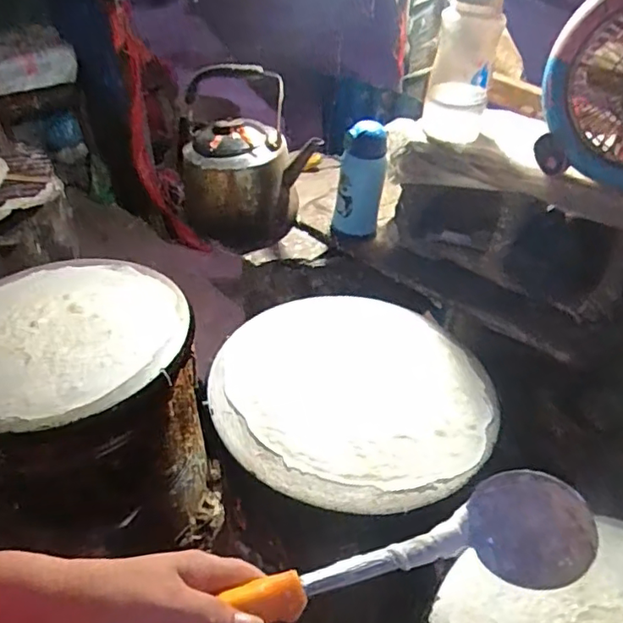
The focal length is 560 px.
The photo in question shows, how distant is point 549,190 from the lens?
797mm

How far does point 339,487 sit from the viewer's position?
0.624 metres

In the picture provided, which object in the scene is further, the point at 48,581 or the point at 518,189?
the point at 518,189

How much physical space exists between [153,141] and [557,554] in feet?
7.442

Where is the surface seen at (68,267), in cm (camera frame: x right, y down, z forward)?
(-41.5, -7.5, 96.3)

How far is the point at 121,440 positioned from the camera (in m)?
0.790

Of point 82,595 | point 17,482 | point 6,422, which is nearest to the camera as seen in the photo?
point 82,595

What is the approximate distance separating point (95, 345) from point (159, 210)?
2.070m

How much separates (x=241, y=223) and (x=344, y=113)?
1.739ft

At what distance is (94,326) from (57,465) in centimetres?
20.1

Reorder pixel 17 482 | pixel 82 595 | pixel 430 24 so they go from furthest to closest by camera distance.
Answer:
1. pixel 430 24
2. pixel 17 482
3. pixel 82 595

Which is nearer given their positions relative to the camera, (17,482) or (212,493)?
(17,482)

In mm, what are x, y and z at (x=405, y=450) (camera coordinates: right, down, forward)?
(111, 164, 660)

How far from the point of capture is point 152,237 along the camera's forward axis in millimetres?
2646

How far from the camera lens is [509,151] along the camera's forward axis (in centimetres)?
97.6

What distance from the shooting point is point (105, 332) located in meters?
0.815

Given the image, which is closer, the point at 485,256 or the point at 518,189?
the point at 518,189

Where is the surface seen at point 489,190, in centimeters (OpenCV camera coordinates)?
(26.9, -18.3, 84.8)

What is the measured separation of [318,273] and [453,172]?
29.8cm

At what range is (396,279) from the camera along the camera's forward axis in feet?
3.172

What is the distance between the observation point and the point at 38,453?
753mm

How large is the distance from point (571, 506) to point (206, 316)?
1.846 metres

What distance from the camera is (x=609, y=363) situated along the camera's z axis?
833mm
